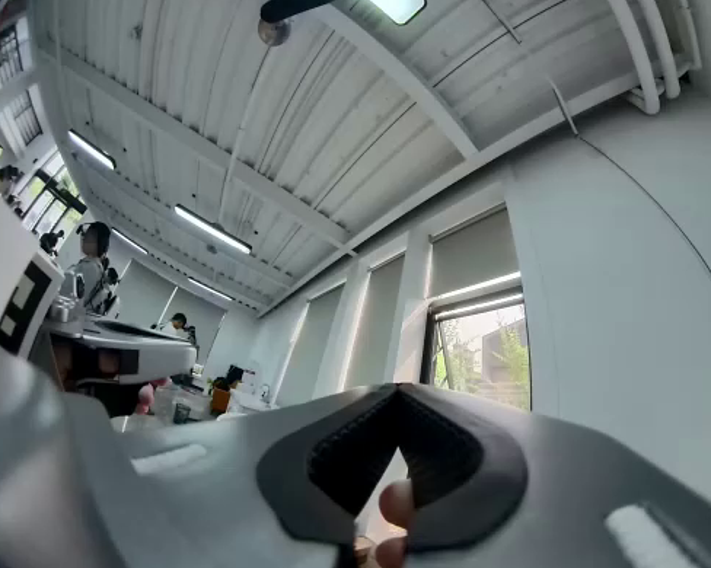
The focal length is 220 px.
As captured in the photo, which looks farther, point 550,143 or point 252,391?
point 252,391

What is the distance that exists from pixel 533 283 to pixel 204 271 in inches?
233.82

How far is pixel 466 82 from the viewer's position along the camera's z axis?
937mm

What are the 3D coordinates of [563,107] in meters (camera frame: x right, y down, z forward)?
(1.095, -1.003, 0.677)

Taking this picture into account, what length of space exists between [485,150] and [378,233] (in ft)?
4.56

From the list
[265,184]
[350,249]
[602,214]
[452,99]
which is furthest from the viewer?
[350,249]

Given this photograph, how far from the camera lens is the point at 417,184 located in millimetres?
1702

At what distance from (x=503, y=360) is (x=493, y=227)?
889 millimetres

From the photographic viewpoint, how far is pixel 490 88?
903mm

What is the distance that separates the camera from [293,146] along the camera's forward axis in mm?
1772

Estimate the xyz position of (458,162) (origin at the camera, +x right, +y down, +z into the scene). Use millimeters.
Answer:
(701, -874, 1329)

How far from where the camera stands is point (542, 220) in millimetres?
807

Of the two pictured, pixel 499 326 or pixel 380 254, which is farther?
pixel 380 254

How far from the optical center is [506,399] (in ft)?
3.46

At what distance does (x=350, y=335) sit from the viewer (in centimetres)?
215.4

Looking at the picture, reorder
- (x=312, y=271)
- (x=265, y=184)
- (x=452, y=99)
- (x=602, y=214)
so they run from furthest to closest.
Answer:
(x=312, y=271)
(x=265, y=184)
(x=452, y=99)
(x=602, y=214)

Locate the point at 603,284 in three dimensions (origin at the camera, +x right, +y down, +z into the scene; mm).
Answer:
(872, 10, 489)

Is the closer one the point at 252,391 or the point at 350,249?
the point at 350,249

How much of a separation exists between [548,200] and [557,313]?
2.046 ft

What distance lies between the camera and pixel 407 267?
1599 mm

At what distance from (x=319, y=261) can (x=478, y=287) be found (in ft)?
8.09

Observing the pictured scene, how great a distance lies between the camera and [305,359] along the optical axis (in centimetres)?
295.9

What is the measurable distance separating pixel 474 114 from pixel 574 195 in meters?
0.85
